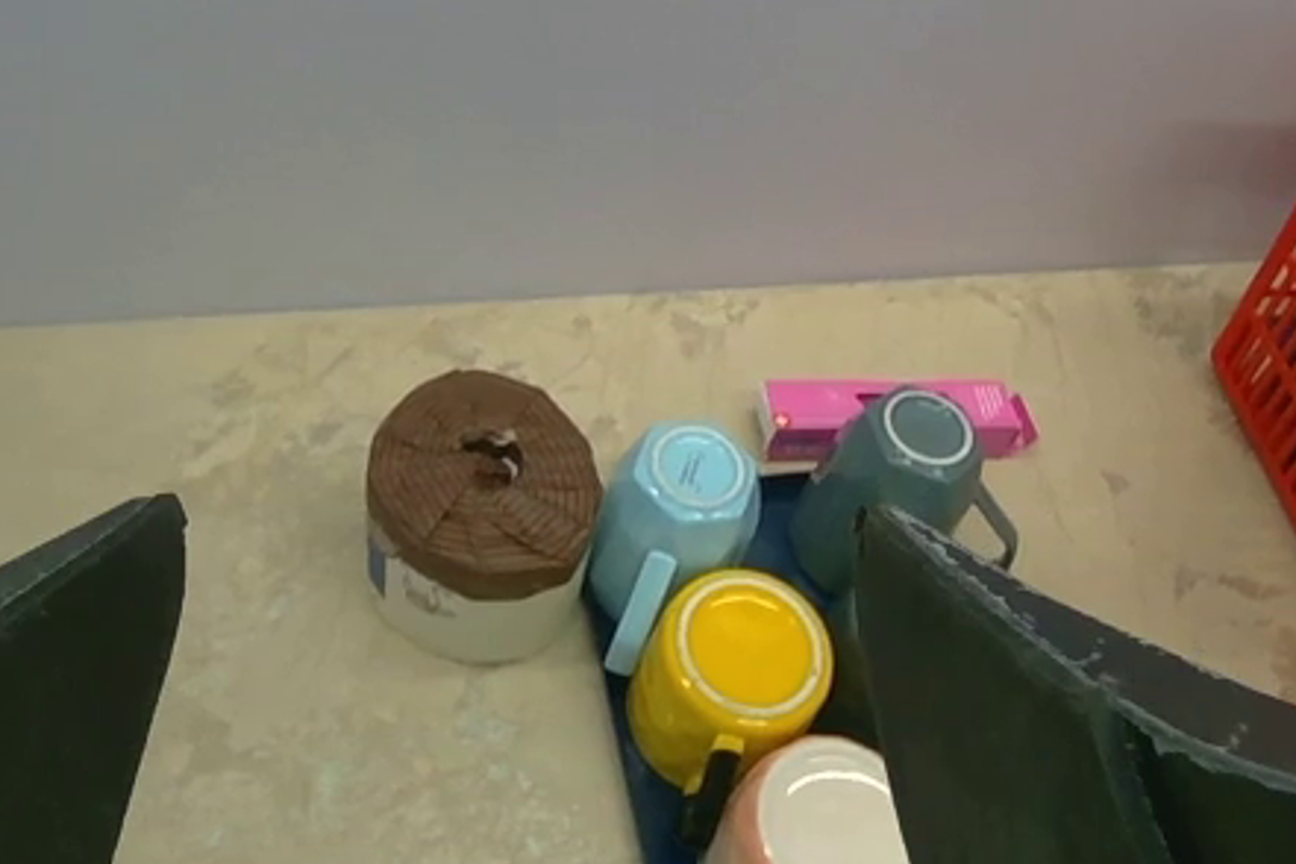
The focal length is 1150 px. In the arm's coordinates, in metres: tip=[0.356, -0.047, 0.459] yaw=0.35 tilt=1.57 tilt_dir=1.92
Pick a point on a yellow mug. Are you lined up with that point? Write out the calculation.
Yellow mug: at (730, 680)
Going straight down, the gripper lands: below the image
Offset right in the image ≈ 0.116 m
Offset up in the image ≈ 0.147 m
Image right, in the arm's axes = (cos(yaw), sin(yaw)) = (cos(0.35), sin(0.35)) = (0.939, 0.343)
Image up, in the arm's axes = (-sin(yaw), cos(yaw)) = (-0.343, 0.939)
Move = offset right × image right + offset up × image up = 0.116 × (0.939, 0.343) + 0.147 × (-0.343, 0.939) = (0.059, 0.178) m
Target = tip + move = (0.356, -0.047) + (0.059, 0.178) = (0.415, 0.131) m
Distance to move = √(0.059² + 0.178²) = 0.188 m
Lined up (within 0.02 m)? 0.188 ≥ 0.02, so no
